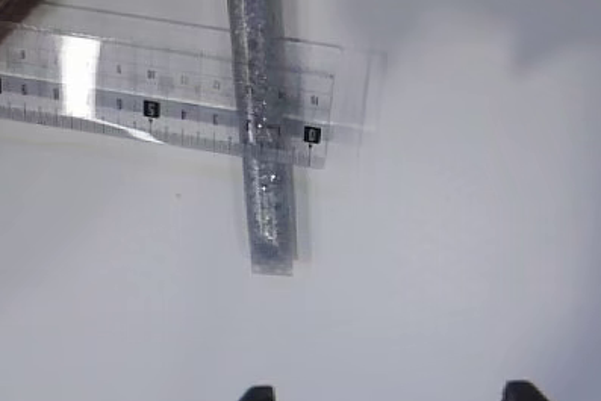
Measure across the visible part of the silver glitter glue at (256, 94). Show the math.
Physical size ~ 1.5 cm
Edge pixels: (237, 96), (285, 92)
Size in pixels = sqrt((285 - 237)**2 + (96 - 92)**2) = 48 px
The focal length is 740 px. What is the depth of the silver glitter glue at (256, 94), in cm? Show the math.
Distance from the camera = focal length * physical size / size in pixels = 740 * 1.5 / 48 = 23.1 cm
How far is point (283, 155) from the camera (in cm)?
23.2
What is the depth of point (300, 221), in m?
0.251
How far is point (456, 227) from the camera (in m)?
0.246
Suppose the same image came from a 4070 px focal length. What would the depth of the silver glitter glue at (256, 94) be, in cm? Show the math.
Distance from the camera = focal length * physical size / size in pixels = 4070 * 1.5 / 48 = 127.2 cm
